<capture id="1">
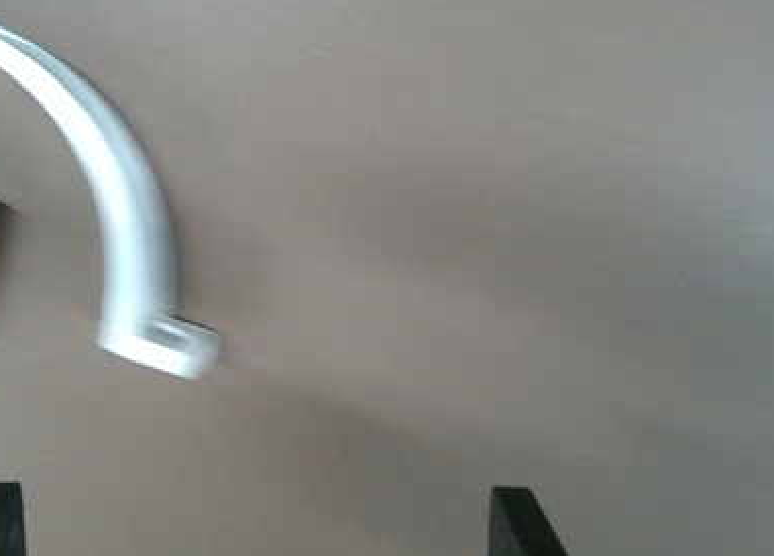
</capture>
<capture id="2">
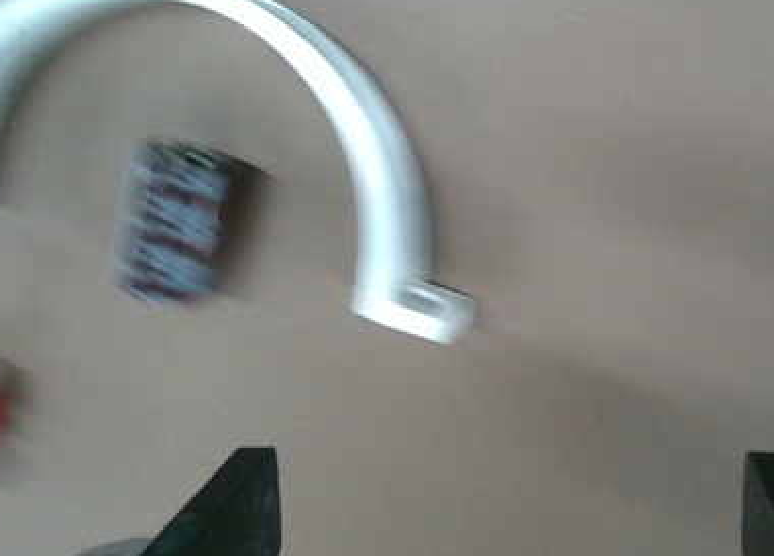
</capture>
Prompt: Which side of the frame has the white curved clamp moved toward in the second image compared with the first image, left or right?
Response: Right

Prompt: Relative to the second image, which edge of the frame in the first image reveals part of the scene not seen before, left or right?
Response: Right

